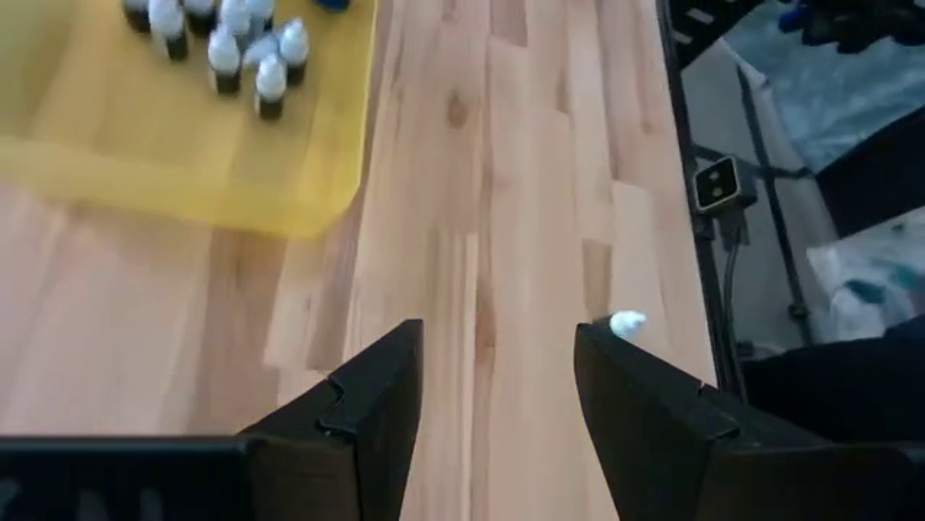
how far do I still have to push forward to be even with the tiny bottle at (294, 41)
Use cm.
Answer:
around 23.4 cm
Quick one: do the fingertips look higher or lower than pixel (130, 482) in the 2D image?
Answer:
higher
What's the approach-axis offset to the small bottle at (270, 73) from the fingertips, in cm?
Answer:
around 21.1 cm
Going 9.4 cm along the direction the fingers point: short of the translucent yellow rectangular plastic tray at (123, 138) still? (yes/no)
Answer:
yes
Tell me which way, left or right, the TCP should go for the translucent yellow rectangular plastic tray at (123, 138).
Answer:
left
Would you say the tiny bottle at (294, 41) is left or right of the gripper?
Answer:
left
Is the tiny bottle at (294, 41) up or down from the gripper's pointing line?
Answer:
up
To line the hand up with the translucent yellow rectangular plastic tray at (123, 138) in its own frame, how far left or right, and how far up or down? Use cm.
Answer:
21.5 cm left and 3.2 cm up
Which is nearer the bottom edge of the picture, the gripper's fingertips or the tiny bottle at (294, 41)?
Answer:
the gripper's fingertips
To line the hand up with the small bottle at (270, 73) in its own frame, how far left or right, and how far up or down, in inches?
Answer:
5.1 in left and 2.7 in up
